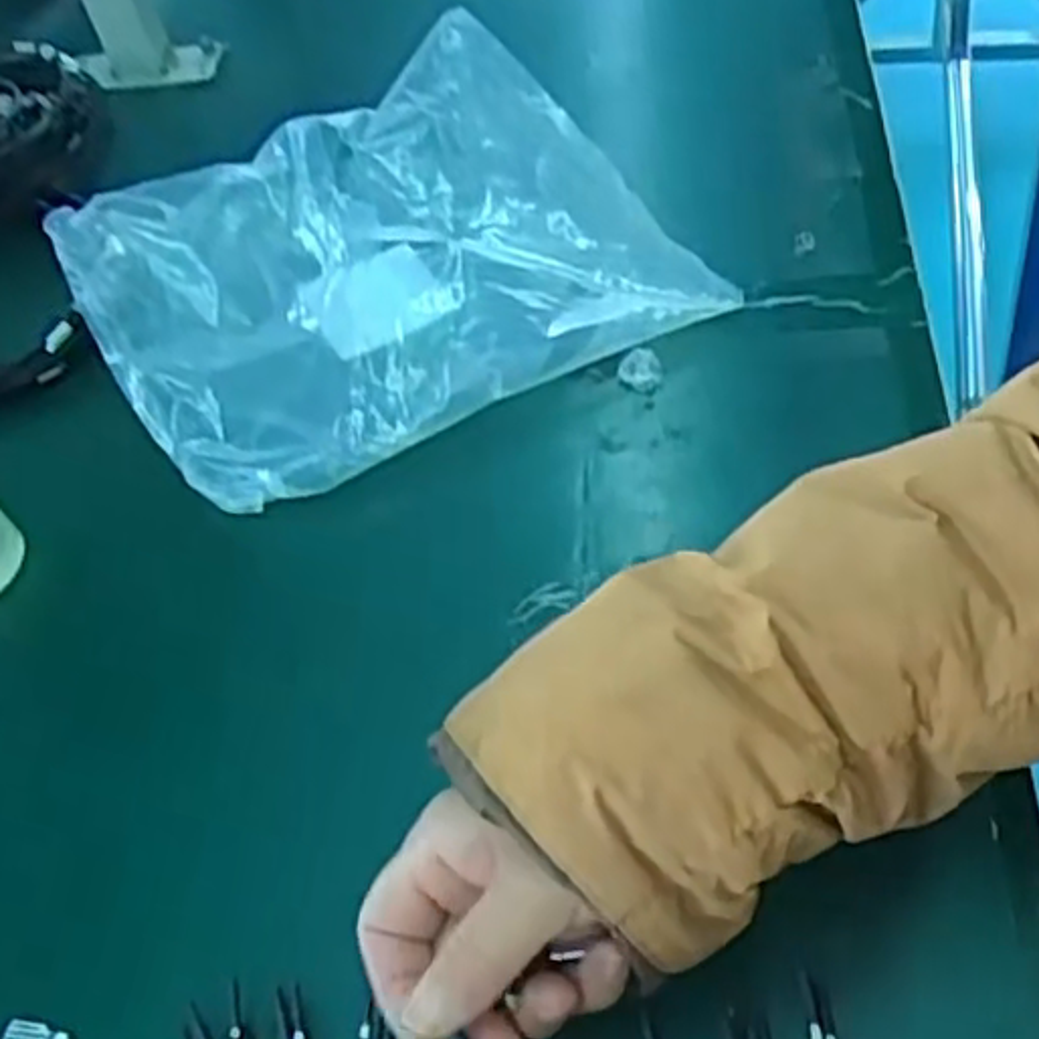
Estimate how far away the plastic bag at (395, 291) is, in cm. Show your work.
Edge pixels: (122, 397), (602, 150)
Real span ≈ 26.2 cm
Span in the image = sqrt((602 - 122)^2 + (397 - 150)^2) = 540 px
Focal length ≈ 1220 px
Depth = focal length * real span / span in the image = 1220 * 26.2 / 540 = 59.2 cm
